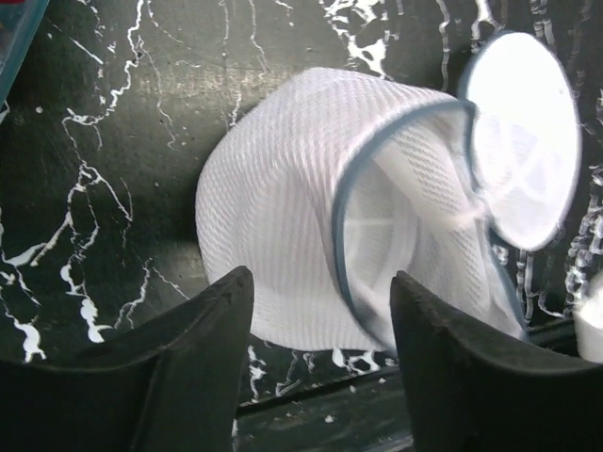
How much distance separates the camera from pixel (290, 366) (cm)? No need to be exact. Somewhere near 30 centimetres.
Is pixel (383, 425) farther from the camera than pixel (285, 29)? Return a boolean. true
Of the two, pixel (143, 288) and pixel (322, 389), which is closest to the camera? Pixel (143, 288) is closer to the camera.
